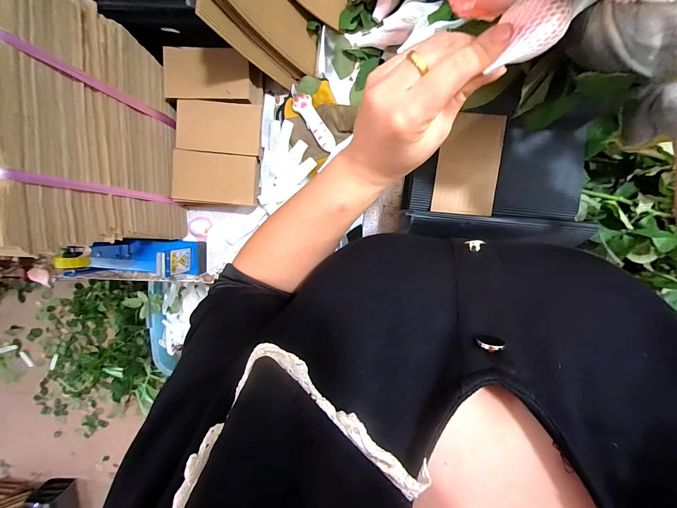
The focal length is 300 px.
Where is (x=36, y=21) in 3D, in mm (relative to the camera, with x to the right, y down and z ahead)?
(-304, -234, 298)

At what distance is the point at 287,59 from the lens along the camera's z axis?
1.564 ft

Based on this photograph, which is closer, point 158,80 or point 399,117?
point 399,117

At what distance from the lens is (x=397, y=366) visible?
0.562ft

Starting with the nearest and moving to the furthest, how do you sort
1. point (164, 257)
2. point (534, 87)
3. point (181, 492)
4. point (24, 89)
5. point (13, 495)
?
point (181, 492)
point (534, 87)
point (24, 89)
point (164, 257)
point (13, 495)

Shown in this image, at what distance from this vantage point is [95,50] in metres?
0.37

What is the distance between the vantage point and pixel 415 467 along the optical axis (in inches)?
5.20

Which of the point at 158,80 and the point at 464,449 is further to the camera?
the point at 158,80

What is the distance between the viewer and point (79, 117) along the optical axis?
1.155 ft

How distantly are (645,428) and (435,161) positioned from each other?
13.44 inches

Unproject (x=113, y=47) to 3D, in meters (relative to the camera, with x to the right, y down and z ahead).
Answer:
(-0.304, -0.279, 0.399)

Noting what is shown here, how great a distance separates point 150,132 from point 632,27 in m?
0.56

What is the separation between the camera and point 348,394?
0.16 m

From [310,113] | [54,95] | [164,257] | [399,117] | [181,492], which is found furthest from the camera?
[310,113]

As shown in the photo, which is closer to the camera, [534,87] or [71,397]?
[534,87]

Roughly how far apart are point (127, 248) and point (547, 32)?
0.67m

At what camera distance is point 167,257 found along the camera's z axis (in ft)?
1.54

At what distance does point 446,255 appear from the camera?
0.729ft

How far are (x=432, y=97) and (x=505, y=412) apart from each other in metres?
0.18

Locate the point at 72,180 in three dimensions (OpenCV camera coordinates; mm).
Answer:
(-310, -86, 344)

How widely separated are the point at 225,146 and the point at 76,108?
0.19 metres

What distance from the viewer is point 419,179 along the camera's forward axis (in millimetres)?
413

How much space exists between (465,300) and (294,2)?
505 millimetres
